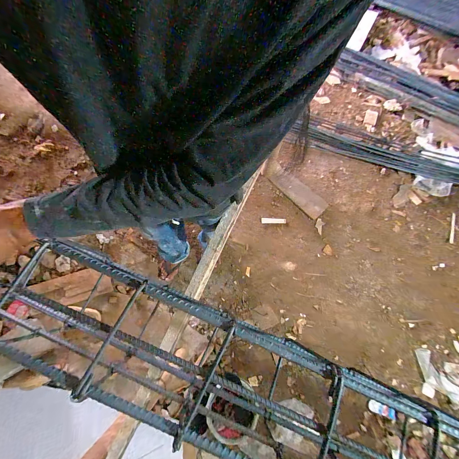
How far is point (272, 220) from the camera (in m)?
1.347
